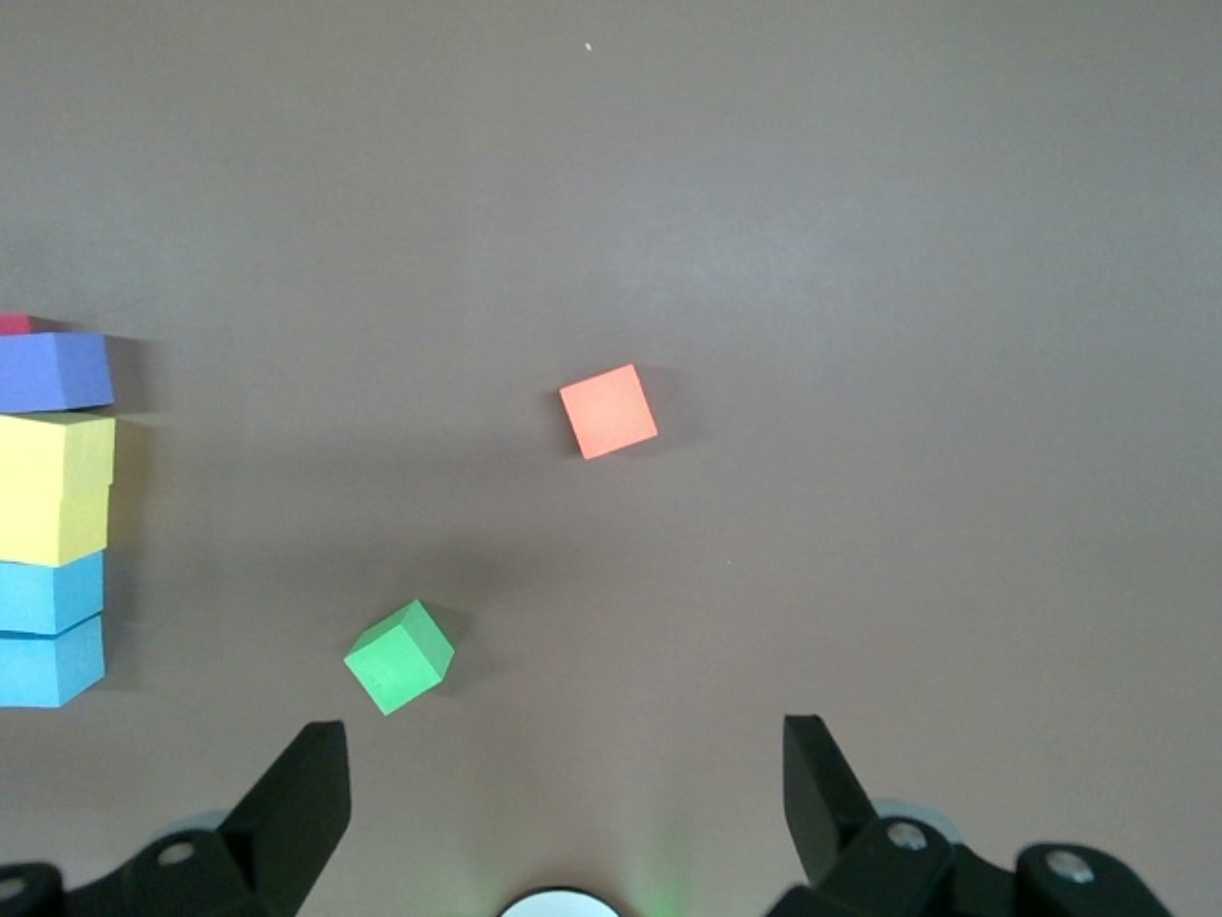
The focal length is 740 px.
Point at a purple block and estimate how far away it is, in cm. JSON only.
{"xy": [58, 371], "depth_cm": 57.7}
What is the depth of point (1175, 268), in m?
0.633
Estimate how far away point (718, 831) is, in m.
0.718
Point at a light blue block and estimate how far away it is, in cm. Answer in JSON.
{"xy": [44, 600], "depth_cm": 61.0}
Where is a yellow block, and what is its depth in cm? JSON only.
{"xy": [44, 530], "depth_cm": 59.6}
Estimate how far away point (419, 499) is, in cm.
65.8
